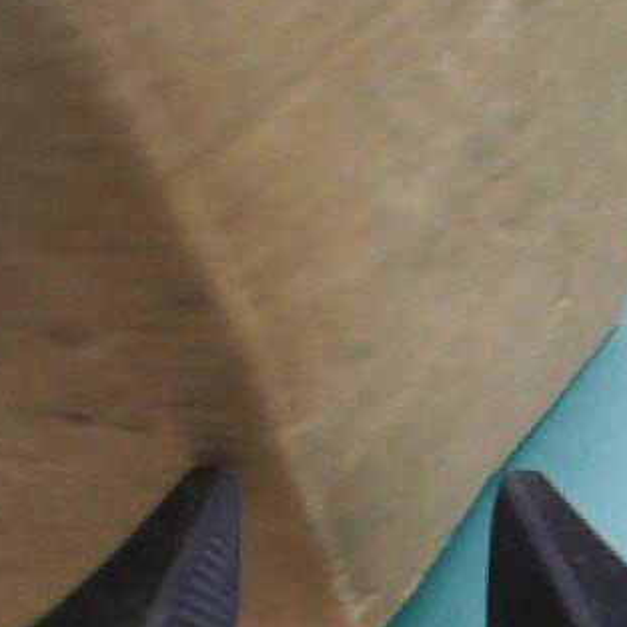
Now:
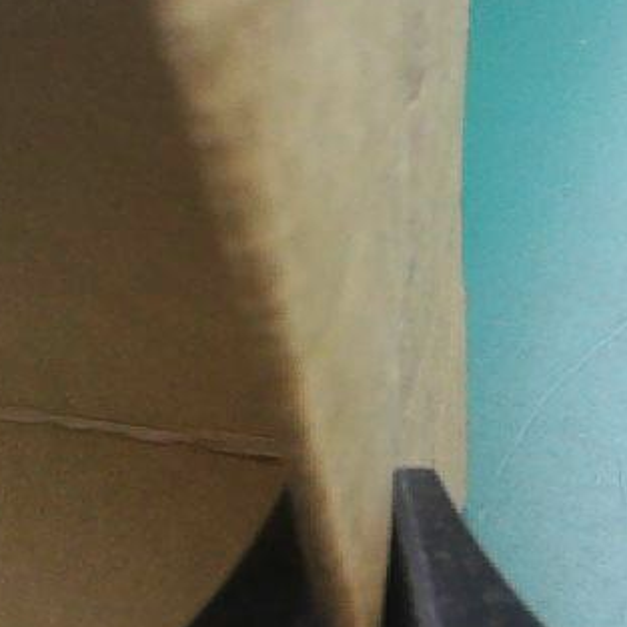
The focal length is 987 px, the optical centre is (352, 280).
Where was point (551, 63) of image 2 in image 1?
out of view
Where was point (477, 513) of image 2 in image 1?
out of view
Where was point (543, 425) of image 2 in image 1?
out of view
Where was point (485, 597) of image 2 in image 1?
on the gripper
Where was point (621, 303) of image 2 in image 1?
out of view
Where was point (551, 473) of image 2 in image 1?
out of view
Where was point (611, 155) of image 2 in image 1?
out of view
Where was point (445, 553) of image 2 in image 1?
on the gripper
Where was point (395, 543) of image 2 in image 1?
on the gripper
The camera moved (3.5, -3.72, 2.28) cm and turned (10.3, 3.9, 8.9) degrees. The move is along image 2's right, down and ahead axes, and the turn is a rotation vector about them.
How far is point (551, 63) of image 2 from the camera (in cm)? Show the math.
Match in image 1: out of view, so can't triangulate
Depth by eye ≈ 31.2 cm
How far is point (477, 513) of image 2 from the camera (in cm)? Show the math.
Match in image 1: out of view, so can't triangulate
Depth by eye ≈ 23.9 cm
